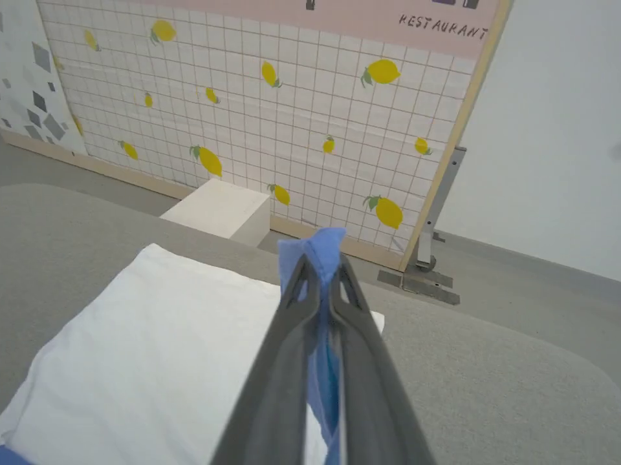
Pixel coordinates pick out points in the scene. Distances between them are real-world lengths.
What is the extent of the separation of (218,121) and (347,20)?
1.484 ft

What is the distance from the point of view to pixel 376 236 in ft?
3.179

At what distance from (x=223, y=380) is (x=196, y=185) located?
91.1 cm

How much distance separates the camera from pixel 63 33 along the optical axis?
94.3 cm

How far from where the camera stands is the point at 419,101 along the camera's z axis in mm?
715

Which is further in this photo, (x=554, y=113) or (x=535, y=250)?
(x=535, y=250)

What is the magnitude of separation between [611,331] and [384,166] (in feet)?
2.732

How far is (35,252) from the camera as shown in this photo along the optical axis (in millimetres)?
446

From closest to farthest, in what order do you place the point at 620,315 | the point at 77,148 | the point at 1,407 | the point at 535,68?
the point at 1,407 < the point at 535,68 < the point at 620,315 < the point at 77,148

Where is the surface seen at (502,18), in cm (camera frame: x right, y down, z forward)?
(36.0, -40.3, 58.1)

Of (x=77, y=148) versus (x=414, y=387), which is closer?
(x=414, y=387)

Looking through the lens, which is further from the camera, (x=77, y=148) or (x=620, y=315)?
(x=77, y=148)

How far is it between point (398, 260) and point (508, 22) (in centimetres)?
65.9

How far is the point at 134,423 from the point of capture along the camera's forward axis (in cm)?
28.8

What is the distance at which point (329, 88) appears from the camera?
0.769 m

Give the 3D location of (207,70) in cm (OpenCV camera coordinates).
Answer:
(-27.6, -43.9, 85.2)

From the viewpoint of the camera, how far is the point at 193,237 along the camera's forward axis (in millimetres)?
517

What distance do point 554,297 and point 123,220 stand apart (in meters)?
1.201

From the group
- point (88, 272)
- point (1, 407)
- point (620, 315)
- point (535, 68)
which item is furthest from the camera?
point (620, 315)

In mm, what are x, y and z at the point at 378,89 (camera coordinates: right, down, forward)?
(158, -330, 731)

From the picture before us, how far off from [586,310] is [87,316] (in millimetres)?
1271

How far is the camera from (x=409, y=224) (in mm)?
902

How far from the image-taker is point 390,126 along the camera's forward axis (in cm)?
77.0
